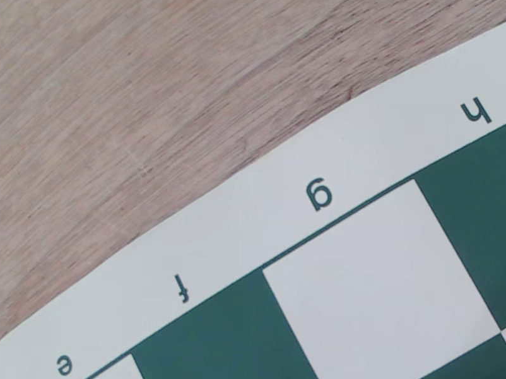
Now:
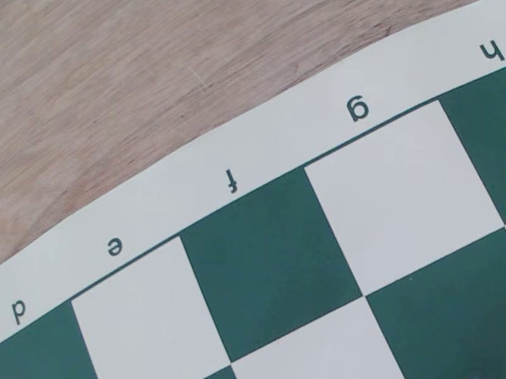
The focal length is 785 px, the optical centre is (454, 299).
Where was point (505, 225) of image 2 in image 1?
[501, 331]
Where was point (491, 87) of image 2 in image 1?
[476, 158]
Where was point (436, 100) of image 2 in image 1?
[412, 179]
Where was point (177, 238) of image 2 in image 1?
[129, 357]
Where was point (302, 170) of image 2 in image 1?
[260, 273]
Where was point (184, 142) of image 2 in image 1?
[126, 240]
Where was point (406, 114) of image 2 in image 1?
[377, 199]
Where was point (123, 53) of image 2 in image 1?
[53, 133]
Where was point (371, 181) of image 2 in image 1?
[341, 284]
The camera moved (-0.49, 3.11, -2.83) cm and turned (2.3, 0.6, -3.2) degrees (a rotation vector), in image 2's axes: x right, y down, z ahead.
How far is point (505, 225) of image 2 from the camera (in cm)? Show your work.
In image 1: (501, 331)
Lens distortion: small
Without the rotation = (501, 331) rotated by (-2.3, -0.6, 3.2) degrees = (490, 365)
Parallax in y = 365 − 225 = 140 px
Pixels from centre = 365 − 299 = 66 px
Depth = (focal length × move down − pixels from centre × move ahead) / parallax = (785 × 3.11 − 66 × (-2.83)) / 140 = (2441.35 − (-186.78)) / 140 = 2628.13 / 140 = 18.8 cm
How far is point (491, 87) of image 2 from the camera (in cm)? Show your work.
In image 1: (476, 158)
Lens distortion: too large to triangulate
Depth by eye ≈ 19.2 cm
